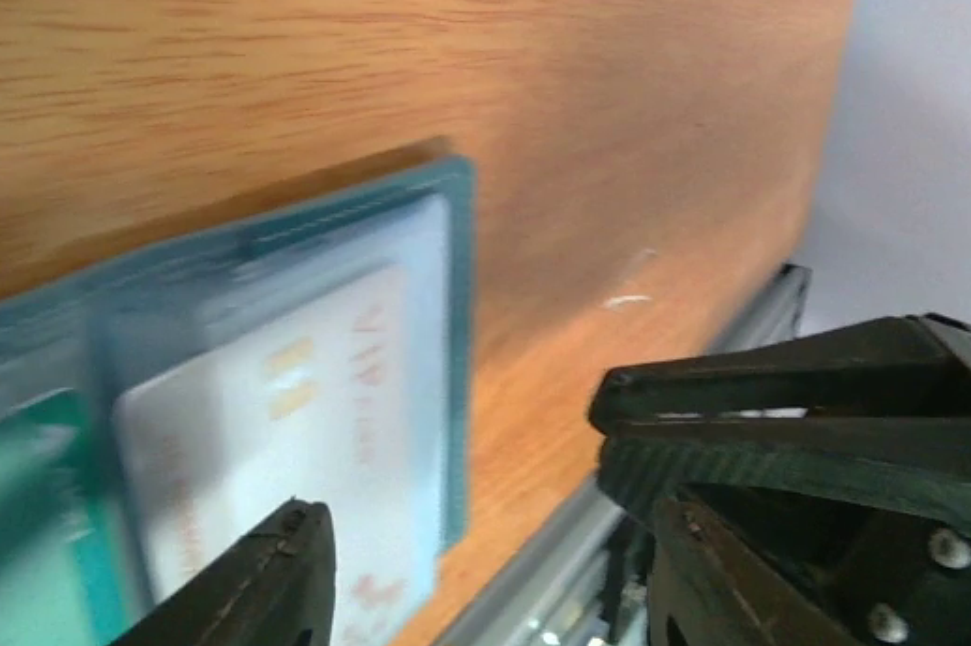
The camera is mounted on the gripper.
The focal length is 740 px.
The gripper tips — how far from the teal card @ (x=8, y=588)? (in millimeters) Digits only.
57

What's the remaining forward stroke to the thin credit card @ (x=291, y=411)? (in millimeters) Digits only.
23

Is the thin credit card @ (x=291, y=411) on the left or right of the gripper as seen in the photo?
left

